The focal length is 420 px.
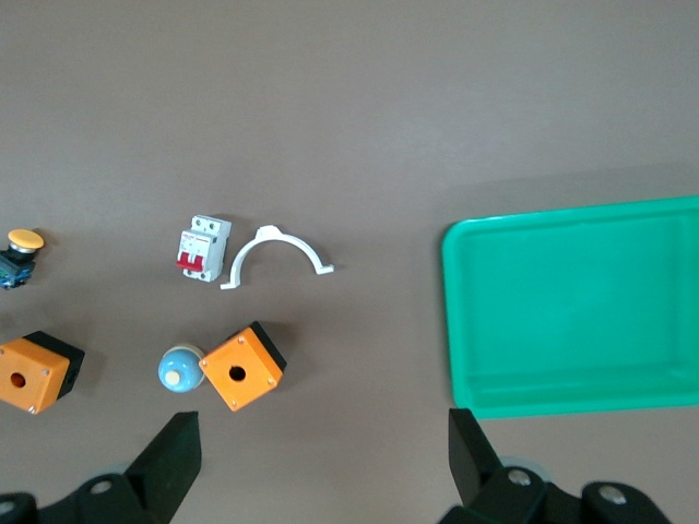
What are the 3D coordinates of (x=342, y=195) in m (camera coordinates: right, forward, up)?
(-0.012, 0.544, 0.087)

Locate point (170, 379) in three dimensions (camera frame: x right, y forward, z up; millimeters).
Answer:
(-242, 562, -155)

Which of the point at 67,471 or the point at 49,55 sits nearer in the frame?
the point at 49,55

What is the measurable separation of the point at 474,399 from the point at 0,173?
2.327ft

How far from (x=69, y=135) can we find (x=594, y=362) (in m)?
0.759

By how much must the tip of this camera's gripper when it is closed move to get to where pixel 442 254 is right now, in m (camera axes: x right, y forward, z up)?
(0.123, 0.357, 0.071)

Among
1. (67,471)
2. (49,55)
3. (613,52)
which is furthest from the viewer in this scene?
(67,471)

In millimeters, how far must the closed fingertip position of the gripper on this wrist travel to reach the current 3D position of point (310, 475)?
520

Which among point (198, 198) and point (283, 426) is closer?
point (198, 198)

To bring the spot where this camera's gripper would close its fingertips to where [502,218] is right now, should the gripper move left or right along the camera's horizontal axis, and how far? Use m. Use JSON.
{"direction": "right", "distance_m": 0.193}

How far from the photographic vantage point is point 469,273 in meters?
0.547

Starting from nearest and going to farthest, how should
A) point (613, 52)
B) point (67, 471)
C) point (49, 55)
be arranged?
point (613, 52) → point (49, 55) → point (67, 471)

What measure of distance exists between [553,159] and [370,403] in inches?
15.69

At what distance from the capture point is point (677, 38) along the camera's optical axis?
0.485m

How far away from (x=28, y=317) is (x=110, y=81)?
0.355 meters

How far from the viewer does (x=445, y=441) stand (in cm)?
59.2

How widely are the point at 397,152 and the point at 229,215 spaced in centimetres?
23.3

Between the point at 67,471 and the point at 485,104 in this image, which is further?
the point at 67,471

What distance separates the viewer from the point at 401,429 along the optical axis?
0.594m

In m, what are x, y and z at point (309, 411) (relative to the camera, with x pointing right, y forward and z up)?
(-0.060, 0.599, -0.209)

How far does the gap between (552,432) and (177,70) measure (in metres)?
0.691

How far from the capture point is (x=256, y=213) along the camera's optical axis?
55.6 cm

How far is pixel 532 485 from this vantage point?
0.330 feet

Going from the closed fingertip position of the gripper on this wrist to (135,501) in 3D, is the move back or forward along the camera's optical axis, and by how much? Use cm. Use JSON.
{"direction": "back", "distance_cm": 6.6}

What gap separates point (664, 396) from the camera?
20.92 inches

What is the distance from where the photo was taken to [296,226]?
555mm

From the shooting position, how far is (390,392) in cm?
58.5
